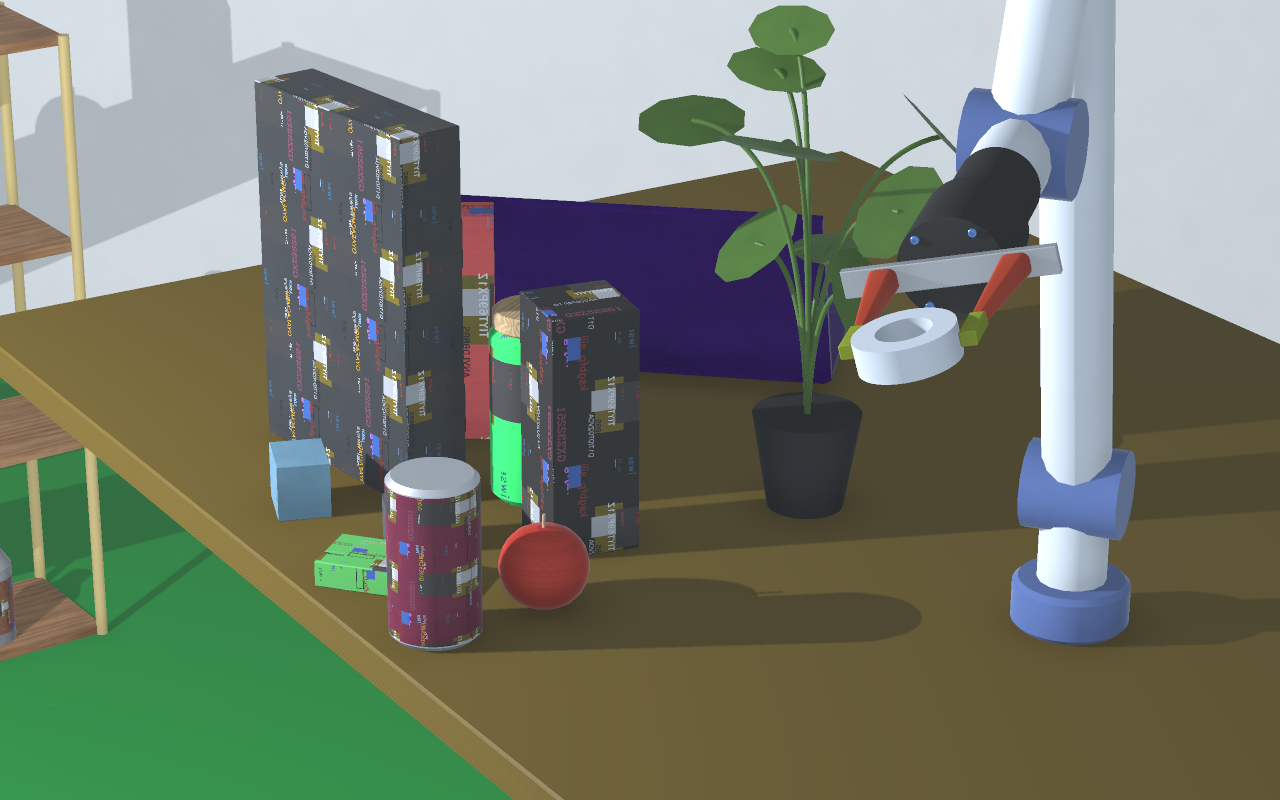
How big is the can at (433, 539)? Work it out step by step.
Real span ≈ 13.4 cm
Edges: (432, 457), (435, 650)
Span in the image = √((435 - 432)² + (650 - 457)²) = 193 px
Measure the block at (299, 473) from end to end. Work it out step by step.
Real span ≈ 6.1 cm
Edges: (297, 440), (303, 518)
Span in the image = √((303 - 297)² + (518 - 440)²) = 78 px
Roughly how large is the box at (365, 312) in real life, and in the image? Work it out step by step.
Real span ≈ 31.1 cm
Edges: (356, 85), (373, 488)
Span in the image = √((373 - 356)² + (488 - 85)²) = 403 px
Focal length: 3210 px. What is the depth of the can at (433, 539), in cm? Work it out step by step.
Distance = focal length × real span / span in the image = 3210 × 13.4 / 193 = 222.9 cm
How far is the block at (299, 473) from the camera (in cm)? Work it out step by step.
Distance = focal length × real span / span in the image = 3210 × 6.1 / 78 = 251.0 cm
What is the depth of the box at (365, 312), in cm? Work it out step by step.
Distance = focal length × real span / span in the image = 3210 × 31.1 / 403 = 247.7 cm
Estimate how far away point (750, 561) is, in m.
2.365
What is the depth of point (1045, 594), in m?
2.233
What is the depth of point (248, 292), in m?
2.896
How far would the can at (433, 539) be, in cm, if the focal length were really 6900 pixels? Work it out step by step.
Distance = focal length × real span / span in the image = 6900 × 13.4 / 193 = 479.1 cm
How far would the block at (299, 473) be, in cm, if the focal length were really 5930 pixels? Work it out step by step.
Distance = focal length × real span / span in the image = 5930 × 6.1 / 78 = 463.8 cm
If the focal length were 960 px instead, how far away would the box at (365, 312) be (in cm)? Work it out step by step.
Distance = focal length × real span / span in the image = 960 × 31.1 / 403 = 74.1 cm
